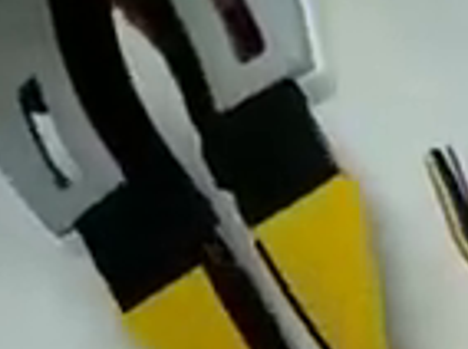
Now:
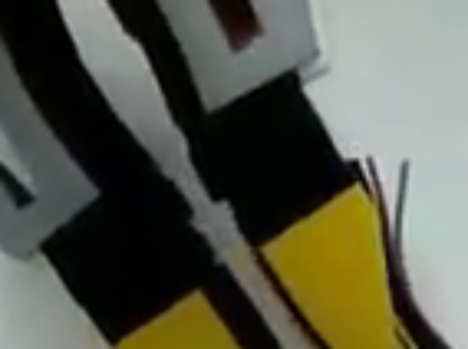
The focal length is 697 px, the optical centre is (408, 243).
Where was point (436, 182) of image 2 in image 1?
out of view
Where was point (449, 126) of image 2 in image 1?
out of view
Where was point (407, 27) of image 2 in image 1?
out of view
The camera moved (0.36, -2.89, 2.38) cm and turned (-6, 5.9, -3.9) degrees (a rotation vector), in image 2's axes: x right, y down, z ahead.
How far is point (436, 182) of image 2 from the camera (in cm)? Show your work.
In image 1: out of view, so can't triangulate
Depth ≈ 18.4 cm
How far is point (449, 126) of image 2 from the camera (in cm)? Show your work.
In image 1: out of view, so can't triangulate
Depth ≈ 19.5 cm
